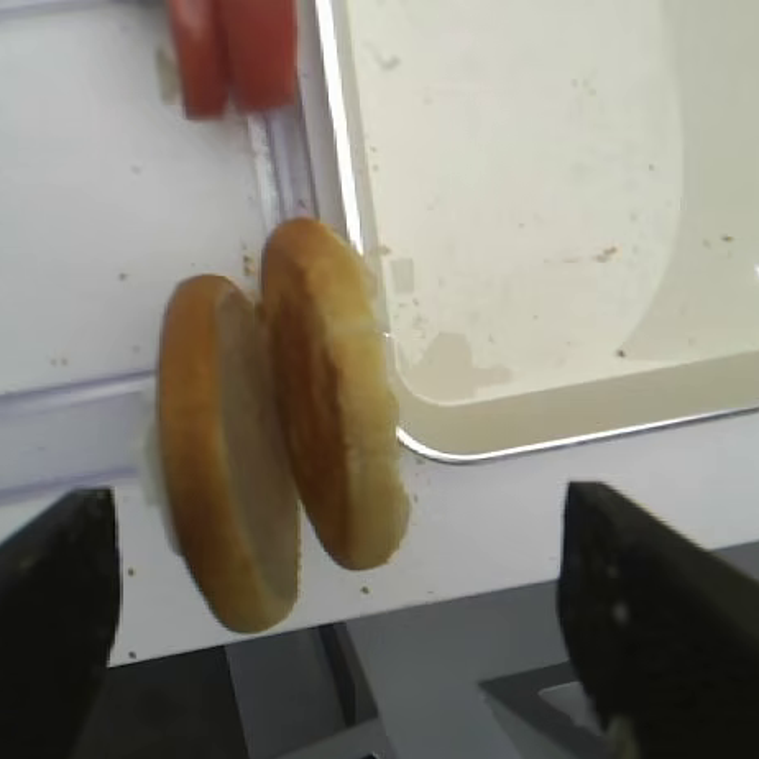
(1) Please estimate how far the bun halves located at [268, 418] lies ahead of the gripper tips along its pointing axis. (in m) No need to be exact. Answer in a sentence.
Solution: In the gripper's forward direction, the gap from the tips to the bun halves located at [268, 418] measures 0.08 m.
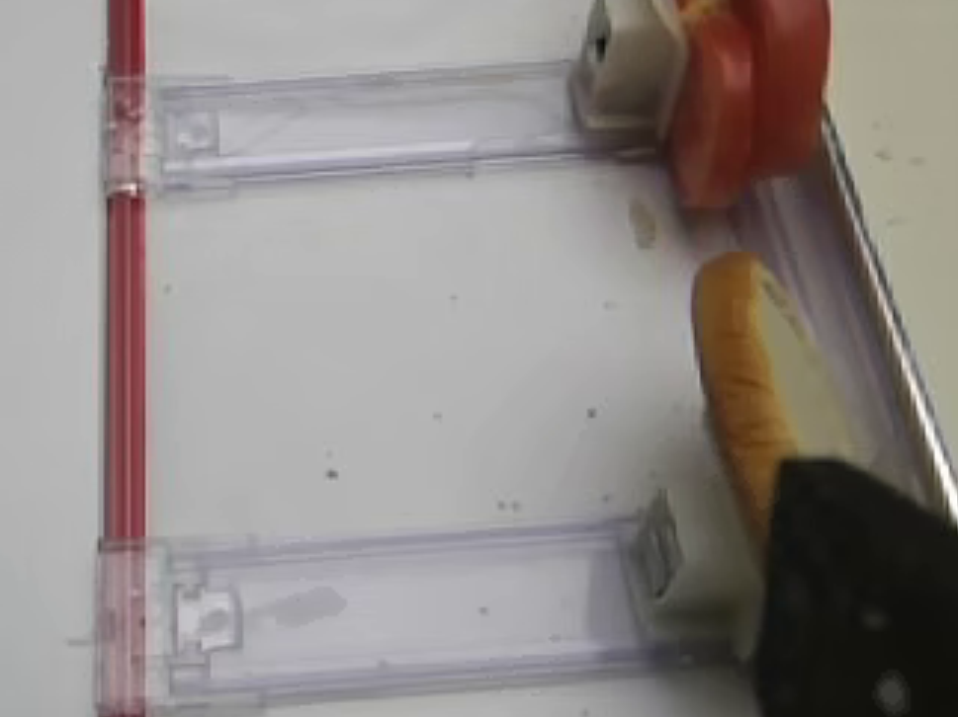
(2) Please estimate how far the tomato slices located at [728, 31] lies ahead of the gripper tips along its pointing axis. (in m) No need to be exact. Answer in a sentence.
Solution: In the gripper's forward direction, the gap from the tips to the tomato slices located at [728, 31] measures 0.23 m.
